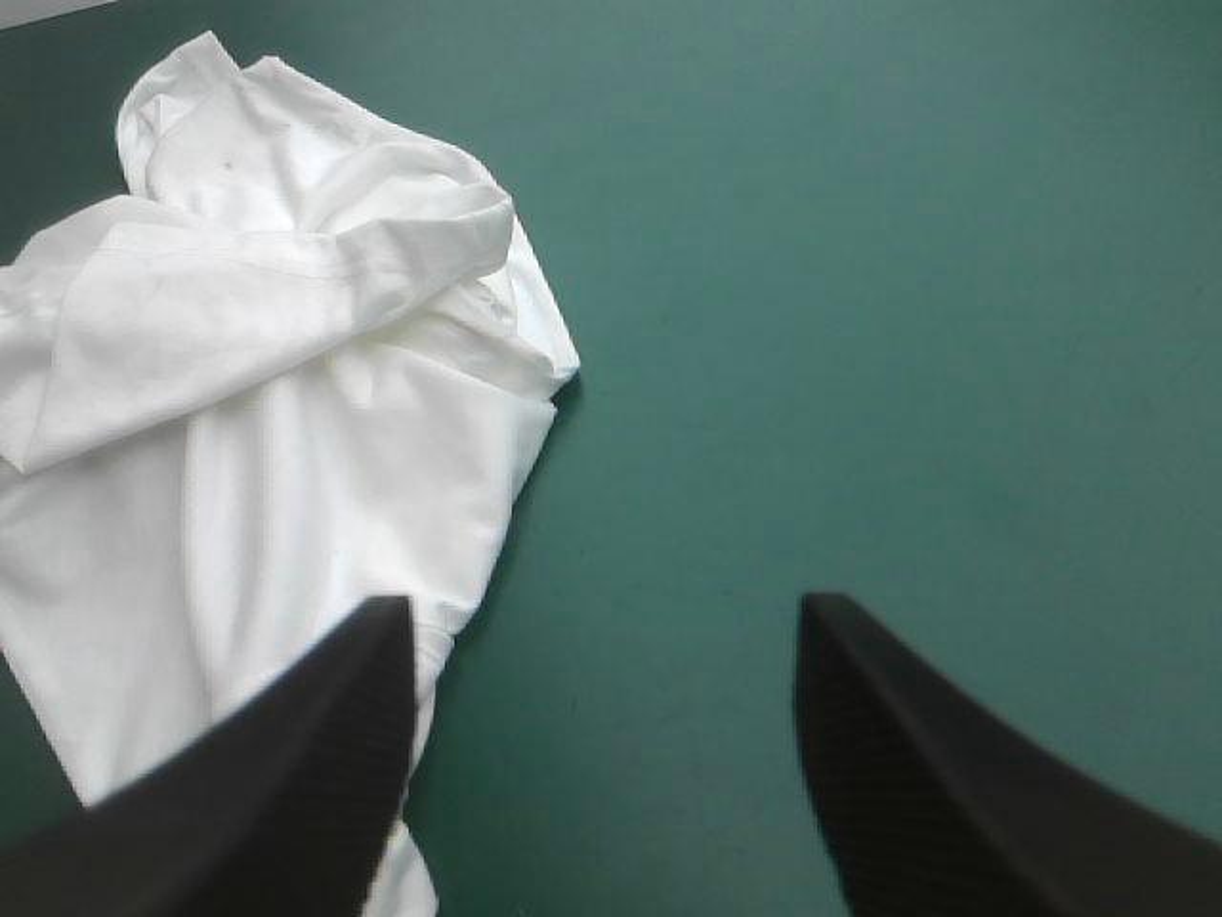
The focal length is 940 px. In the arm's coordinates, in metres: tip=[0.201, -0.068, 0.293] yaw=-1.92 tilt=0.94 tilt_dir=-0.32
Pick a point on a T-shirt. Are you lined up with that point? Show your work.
T-shirt: pixel (289, 402)
Going straight down, the gripper lands at: (644, 889)
Error right in the picture ~ -0.144 m
Error up in the picture ~ 0.191 m
Picture right, in the arm's axes = (cos(yaw), sin(yaw)) = (cos(-1.92), sin(-1.92)) = (-0.342, -0.940)
Picture up, in the arm's axes = (-sin(yaw), cos(yaw)) = (0.940, -0.342)
Move = error right * picture right + error up * picture up = -0.144 * (-0.342, -0.940) + 0.191 * (0.940, -0.342) = (0.229, 0.070) m
Target = tip + move = (0.201, -0.068) + (0.229, 0.070) = (0.430, 0.002) m
Length of the move = sqrt(0.229**2 + 0.070**2) = 0.239 m
Lined up (within 0.02 m)? 0.239 >= 0.02, so no
